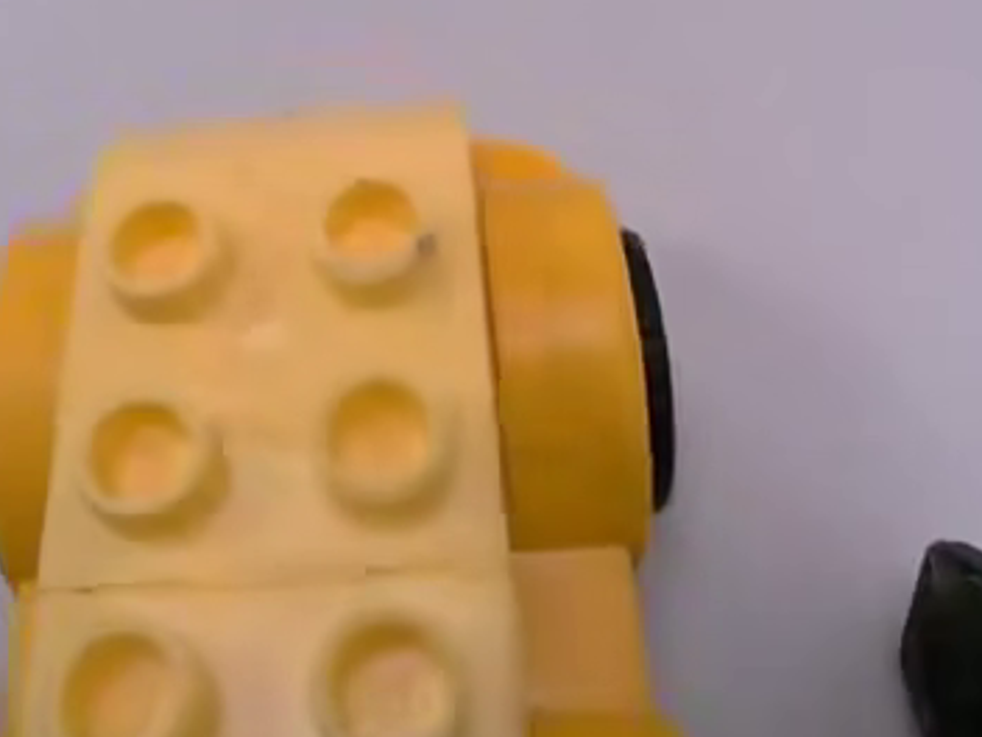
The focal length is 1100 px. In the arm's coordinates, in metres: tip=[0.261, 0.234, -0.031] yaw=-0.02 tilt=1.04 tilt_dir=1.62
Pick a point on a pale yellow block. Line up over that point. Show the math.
Pale yellow block: pixel (330, 724)
Spot straight below the gripper: (376, 615)
Offset right in the image ≈ 0.001 m
Offset up in the image ≈ -0.013 m
Image right, in the arm's axes = (cos(yaw), sin(yaw)) = (cos(-0.02), sin(-0.02)) = (1.000, -0.020)
Image up, in the arm's axes = (-sin(yaw), cos(yaw)) = (0.020, 1.000)
Move = offset right * image right + offset up * image up = 0.001 * (1.000, -0.020) + (-0.013) * (0.020, 1.000) = (0.001, -0.013) m
Target = tip + move = (0.261, 0.234) + (0.001, -0.013) = (0.262, 0.221) m
Length of the move = sqrt(0.001^2 + (-0.013)^2) = 0.013 m
Lined up before moving (within 0.02 m)? 0.013 < 0.02, so yes
